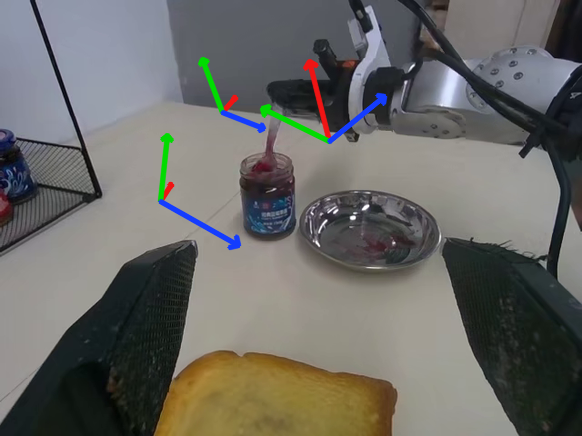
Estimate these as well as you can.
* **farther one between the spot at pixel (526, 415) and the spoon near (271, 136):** the spoon near (271, 136)
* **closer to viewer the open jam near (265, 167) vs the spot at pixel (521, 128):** the spot at pixel (521, 128)
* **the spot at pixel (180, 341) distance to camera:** 8.8 cm
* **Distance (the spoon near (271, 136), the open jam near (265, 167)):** 5.1 cm
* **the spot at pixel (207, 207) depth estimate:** 44.4 cm
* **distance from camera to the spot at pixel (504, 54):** 25.6 cm
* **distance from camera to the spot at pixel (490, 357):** 7.9 cm
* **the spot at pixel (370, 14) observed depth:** 30.7 cm
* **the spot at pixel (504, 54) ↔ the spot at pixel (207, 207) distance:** 33.4 cm
